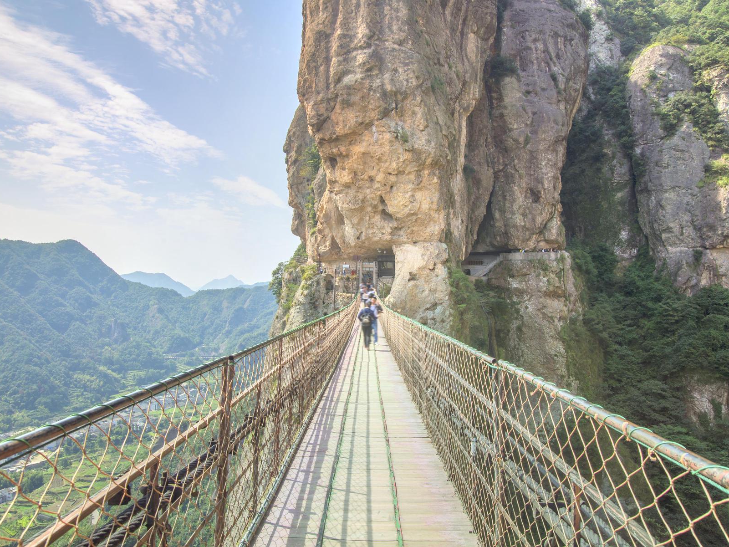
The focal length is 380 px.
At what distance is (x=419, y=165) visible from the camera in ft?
58.9

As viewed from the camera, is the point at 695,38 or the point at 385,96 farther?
the point at 695,38

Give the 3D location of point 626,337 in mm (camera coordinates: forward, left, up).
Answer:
(22355, -15536, -3781)

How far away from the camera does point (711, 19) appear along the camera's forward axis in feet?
94.0

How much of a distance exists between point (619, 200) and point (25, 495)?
107ft

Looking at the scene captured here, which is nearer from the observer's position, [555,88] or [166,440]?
[166,440]

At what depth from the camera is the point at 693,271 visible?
22.5 meters

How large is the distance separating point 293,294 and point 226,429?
2466 centimetres

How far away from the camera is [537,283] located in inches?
909

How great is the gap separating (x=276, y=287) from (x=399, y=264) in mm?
16459

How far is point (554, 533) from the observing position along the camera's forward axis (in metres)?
2.03

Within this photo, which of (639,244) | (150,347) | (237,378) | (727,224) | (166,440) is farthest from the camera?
(150,347)

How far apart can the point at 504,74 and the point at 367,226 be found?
48.1 feet

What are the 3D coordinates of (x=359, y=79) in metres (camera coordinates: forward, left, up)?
(17.57, 0.20, 9.00)

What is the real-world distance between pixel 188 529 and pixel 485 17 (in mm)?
28265

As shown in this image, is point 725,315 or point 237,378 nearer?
point 237,378

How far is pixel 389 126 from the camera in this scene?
1779cm

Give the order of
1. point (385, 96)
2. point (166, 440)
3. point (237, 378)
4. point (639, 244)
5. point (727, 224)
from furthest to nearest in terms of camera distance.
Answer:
point (639, 244) → point (727, 224) → point (385, 96) → point (237, 378) → point (166, 440)

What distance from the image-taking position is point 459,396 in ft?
12.2

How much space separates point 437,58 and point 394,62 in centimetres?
345

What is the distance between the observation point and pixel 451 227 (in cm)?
1976

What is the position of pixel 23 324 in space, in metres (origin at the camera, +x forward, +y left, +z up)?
(65.55, 58.41, -8.66)

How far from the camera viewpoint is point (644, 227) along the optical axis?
2559 cm
